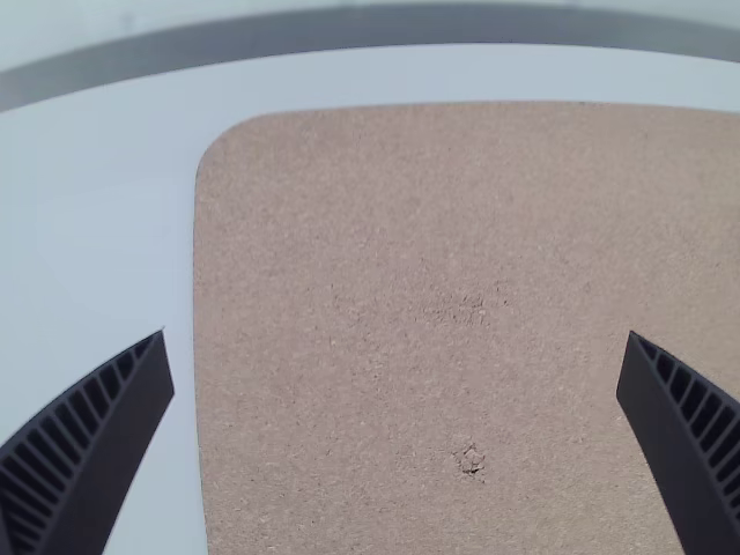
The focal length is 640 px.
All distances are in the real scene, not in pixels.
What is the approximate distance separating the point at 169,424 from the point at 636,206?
265mm

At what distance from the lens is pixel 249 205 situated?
0.311 m

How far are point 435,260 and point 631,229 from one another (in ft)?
0.361

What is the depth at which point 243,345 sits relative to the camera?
0.936 feet

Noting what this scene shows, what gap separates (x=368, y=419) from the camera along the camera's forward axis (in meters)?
0.277

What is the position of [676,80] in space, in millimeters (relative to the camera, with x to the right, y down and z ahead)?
(187, -140, 370)

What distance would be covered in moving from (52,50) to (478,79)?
21.93 inches

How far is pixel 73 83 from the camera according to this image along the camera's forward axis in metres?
0.674

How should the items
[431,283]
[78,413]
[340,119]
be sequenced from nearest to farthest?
[78,413] → [431,283] → [340,119]

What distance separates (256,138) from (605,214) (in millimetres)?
190

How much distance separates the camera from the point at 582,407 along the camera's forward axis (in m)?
0.284

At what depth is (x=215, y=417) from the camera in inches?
10.72

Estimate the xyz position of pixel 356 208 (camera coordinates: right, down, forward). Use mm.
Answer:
(-21, -39, 313)

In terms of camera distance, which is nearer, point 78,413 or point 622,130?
point 78,413

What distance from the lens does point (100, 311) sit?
28.7 centimetres

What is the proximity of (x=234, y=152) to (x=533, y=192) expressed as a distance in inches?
6.24

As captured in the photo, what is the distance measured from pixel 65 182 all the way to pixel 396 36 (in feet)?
1.637

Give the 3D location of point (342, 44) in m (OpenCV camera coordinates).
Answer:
(-0.066, -0.290, 0.707)

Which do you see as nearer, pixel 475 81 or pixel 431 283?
pixel 431 283

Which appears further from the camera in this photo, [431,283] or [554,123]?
[554,123]

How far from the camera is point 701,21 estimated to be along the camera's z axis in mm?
687

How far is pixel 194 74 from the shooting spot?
0.341 meters

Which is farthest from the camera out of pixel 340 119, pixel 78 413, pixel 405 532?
pixel 340 119
